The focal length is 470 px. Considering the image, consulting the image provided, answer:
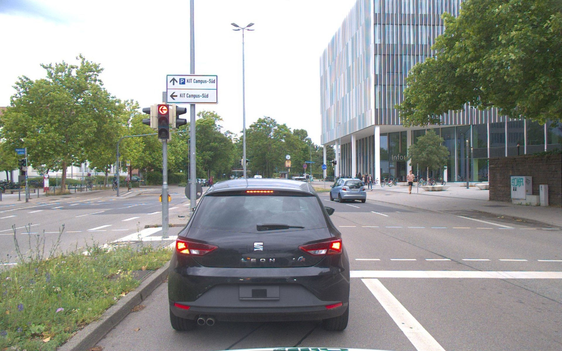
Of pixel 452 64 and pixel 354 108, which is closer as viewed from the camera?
pixel 452 64

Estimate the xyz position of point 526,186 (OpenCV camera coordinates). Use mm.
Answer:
(11766, 657, 23059)

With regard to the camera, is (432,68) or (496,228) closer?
(496,228)

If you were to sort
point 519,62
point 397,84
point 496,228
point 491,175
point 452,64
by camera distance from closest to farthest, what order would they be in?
1. point 496,228
2. point 519,62
3. point 452,64
4. point 491,175
5. point 397,84

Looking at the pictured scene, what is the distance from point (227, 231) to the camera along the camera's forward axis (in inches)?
160

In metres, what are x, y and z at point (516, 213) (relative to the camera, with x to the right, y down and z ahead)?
(9.32, 1.56, 19.04)

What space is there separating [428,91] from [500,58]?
5.42 meters

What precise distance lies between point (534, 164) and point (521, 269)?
57.4 feet

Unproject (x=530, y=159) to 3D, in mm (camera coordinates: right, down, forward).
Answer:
(11854, -624, 22864)

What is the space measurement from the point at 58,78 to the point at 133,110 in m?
27.8

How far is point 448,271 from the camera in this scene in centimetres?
752

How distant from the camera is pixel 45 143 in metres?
39.7

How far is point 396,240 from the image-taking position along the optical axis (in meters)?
11.3

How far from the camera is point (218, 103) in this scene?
16064 millimetres

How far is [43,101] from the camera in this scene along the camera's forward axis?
43.8 m

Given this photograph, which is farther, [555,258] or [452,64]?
[452,64]

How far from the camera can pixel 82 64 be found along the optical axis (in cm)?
4709

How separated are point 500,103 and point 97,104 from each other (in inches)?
1360

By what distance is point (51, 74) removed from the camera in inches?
1705

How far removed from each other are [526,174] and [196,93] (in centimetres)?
1717

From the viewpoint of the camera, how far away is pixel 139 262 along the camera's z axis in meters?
7.18

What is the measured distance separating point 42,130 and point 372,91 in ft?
139

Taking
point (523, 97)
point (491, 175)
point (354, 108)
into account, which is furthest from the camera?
point (354, 108)
